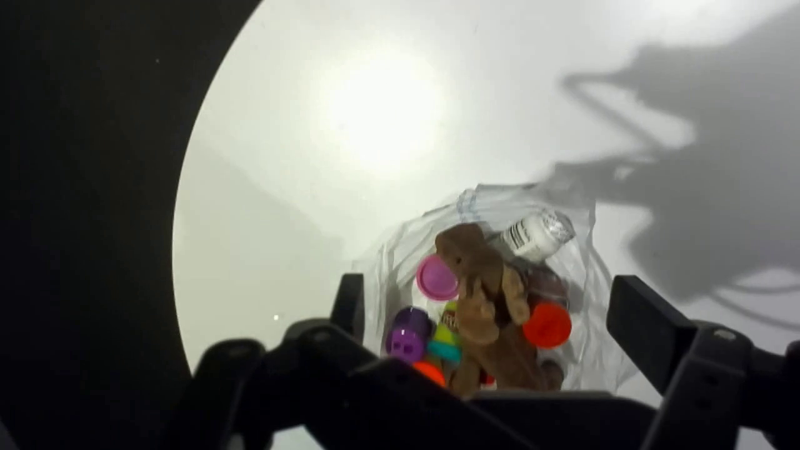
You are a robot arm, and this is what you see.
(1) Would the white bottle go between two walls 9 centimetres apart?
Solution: Yes.
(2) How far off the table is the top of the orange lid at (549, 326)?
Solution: Approximately 11.0 centimetres.
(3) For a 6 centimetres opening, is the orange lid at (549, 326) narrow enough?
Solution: Yes.
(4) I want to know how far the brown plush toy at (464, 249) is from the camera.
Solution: Approximately 45.0 centimetres.
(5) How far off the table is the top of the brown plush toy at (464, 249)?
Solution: Approximately 11.4 centimetres.
